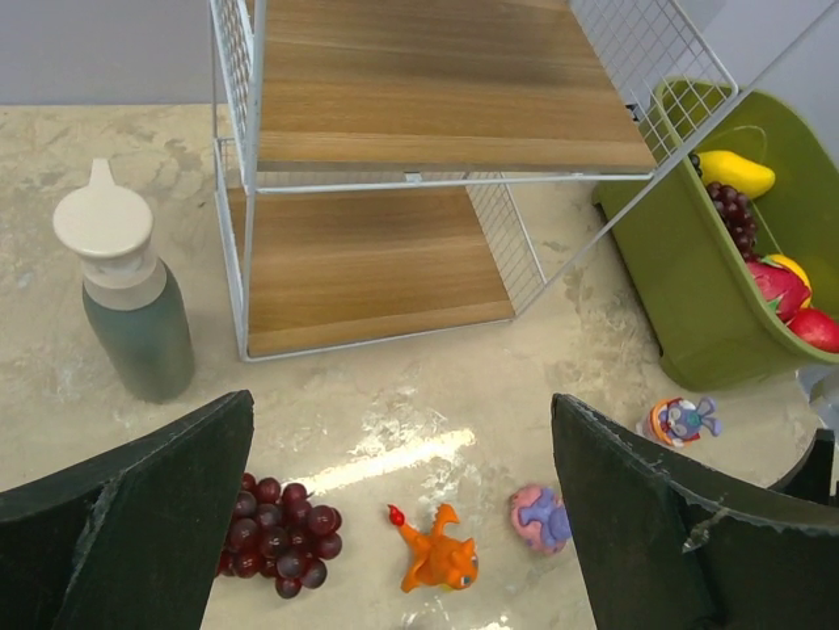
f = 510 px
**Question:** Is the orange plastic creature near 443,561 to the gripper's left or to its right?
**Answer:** Easy: right.

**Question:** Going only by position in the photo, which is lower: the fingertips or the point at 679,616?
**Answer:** The point at 679,616 is lower in the photo.

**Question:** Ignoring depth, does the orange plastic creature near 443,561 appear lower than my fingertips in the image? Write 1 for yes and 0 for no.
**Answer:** 1.

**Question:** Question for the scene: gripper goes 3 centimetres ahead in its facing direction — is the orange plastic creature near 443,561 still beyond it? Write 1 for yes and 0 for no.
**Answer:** 1

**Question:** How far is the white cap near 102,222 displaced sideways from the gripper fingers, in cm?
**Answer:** Approximately 16.7 centimetres to the left.

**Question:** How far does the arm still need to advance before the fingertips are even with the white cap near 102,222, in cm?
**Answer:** 14.2 centimetres.

